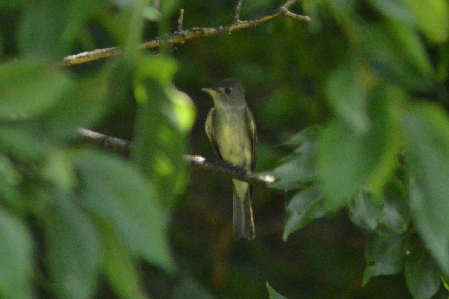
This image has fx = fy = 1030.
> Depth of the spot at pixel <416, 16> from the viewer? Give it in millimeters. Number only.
535
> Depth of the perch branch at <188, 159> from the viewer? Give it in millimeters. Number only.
885
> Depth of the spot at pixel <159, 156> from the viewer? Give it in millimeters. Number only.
535
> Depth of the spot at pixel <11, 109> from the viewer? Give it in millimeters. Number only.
526
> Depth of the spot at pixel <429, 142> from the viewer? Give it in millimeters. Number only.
526
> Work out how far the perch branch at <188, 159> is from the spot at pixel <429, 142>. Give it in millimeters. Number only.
384
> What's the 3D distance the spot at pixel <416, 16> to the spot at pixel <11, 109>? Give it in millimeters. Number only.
214
